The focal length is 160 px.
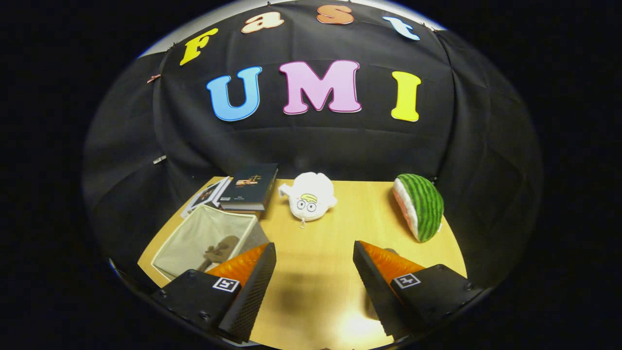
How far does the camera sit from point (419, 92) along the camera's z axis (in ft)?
1.77

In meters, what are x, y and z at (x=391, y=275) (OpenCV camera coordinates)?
(0.049, 0.070, 0.077)

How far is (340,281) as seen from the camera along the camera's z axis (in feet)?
1.01

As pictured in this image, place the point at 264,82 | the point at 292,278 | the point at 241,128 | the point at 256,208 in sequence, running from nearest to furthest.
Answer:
the point at 292,278
the point at 256,208
the point at 264,82
the point at 241,128

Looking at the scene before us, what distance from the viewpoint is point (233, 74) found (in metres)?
0.54

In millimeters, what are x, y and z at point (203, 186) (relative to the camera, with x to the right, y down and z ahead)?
(-660, 38, 771)

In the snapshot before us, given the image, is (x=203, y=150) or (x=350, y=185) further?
(x=203, y=150)

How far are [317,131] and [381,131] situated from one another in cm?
31.1

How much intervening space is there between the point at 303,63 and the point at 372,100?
1.218ft

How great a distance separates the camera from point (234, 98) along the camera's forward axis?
2.039 feet

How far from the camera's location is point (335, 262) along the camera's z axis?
36.1 centimetres

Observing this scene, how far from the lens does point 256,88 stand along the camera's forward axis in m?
0.59

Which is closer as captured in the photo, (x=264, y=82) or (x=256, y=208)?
(x=256, y=208)

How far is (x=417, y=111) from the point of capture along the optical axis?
1.977 feet

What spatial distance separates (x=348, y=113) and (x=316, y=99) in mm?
161

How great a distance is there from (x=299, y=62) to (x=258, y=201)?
2.247 ft

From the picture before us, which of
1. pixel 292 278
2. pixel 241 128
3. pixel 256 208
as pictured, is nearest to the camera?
pixel 292 278

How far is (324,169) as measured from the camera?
2.700 feet

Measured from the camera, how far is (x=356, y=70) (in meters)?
0.52

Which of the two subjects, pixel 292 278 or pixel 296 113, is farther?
pixel 296 113

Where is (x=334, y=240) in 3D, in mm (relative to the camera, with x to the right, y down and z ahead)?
(54, 197, 429)

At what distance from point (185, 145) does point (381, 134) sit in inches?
45.33

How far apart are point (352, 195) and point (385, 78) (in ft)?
2.08
